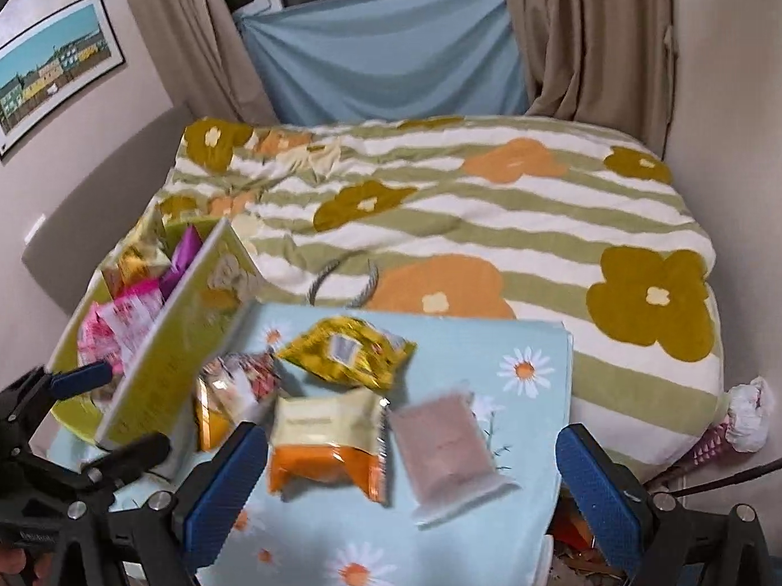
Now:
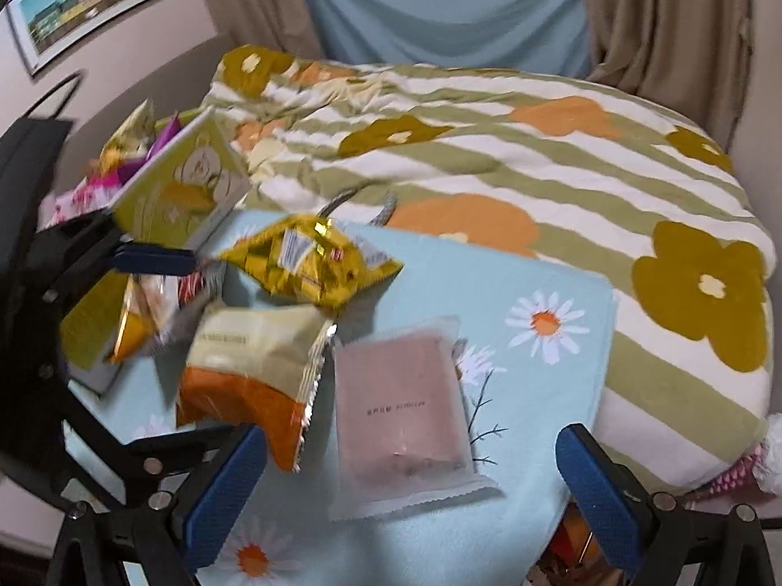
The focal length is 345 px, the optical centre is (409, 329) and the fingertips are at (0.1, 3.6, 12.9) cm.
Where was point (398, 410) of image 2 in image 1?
[443, 447]
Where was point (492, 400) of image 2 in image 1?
[498, 429]
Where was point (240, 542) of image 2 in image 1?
[341, 564]
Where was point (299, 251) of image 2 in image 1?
[349, 349]
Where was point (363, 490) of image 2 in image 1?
[431, 502]
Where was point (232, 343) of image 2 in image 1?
[319, 424]
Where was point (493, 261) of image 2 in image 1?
[479, 330]
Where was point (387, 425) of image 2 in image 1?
[439, 458]
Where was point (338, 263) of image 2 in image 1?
[379, 355]
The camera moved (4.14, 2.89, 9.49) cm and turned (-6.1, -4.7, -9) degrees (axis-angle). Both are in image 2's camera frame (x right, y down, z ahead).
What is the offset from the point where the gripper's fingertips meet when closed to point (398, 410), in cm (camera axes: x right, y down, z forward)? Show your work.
Same point in image 1: (443, 447)
Lens distortion: small
Corrected for the turn = (443, 447) rotated by (6.1, 4.7, 9) degrees = (455, 414)
Disparity in x = 455 − 398 = 57 px
Pixels from centre = 455 − 409 = 46 px
Depth = (focal length × move right − pixels from centre × move ahead) / disparity = (345 × 4.14 − 46 × 9.49) / 57 = (1428.3 − 436.54) / 57 = 991.76 / 57 = 17.4 cm
Right of the camera = (x − centre x) × depth / focal length = (398 − 409) × 17.4 / 345 = -0.6 cm
Down from the camera = (y − centre y) × depth / focal length = (410 − 329) × 17.4 / 345 = 4.1 cm
Offset = (right, down, depth) − fingertips = (-0.6, 4.1, 17.4) − (0.1, 3.6, 12.9) = (-0.7, 0.5, 4.5) cm
Would closing now pinch that exact spot? no
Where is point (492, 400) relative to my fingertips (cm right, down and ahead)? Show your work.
Same point in image 1: (498, 429)
Lens distortion: too large to triangulate
Depth by eye ≈ 19.2 cm
Right of the camera ≈ 4.8 cm
Down from the camera ≈ 4.1 cm
Offset = (right, down, depth) − fingertips = (4.8, 4.1, 19.2) − (0.1, 3.6, 12.9) = (4.7, 0.5, 6.3) cm
Would closing now pinch that exact spot? no
